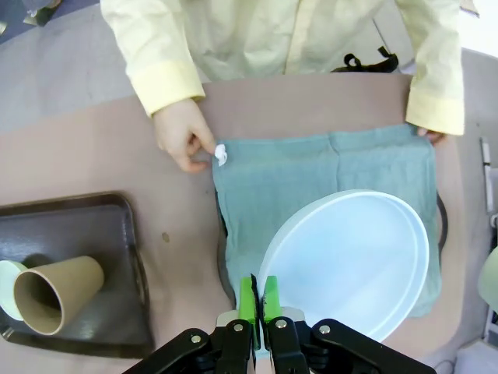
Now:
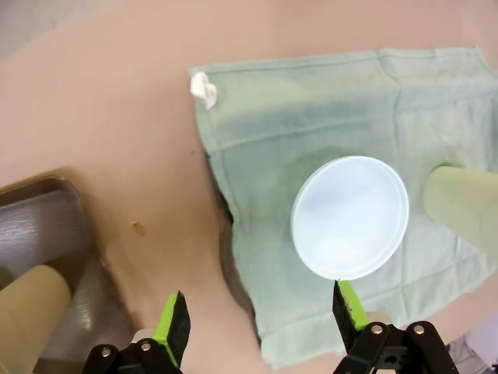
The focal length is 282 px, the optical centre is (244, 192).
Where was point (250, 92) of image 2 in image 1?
[244, 157]
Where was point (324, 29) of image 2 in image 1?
[294, 120]
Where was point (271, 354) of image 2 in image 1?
hidden
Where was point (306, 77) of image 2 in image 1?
[279, 150]
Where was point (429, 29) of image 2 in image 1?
[373, 114]
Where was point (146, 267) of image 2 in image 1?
[166, 265]
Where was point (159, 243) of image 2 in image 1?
[177, 248]
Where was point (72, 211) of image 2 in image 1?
[122, 219]
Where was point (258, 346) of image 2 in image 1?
hidden
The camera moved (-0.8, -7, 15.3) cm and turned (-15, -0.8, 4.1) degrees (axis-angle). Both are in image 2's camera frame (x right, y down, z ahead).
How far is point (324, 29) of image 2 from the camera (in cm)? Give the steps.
In image 1: (294, 120)
Lens distortion: too large to triangulate
Depth by eye: about 25.0 cm
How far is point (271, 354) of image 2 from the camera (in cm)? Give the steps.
In image 1: hidden, so can't triangulate
Depth by eye: about 30.5 cm
